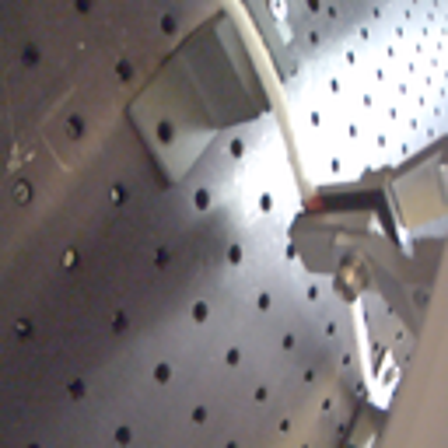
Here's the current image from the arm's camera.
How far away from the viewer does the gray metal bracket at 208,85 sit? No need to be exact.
around 14 centimeters
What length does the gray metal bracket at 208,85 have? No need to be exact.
around 4 centimeters
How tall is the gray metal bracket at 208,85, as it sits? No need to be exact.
around 3 centimeters
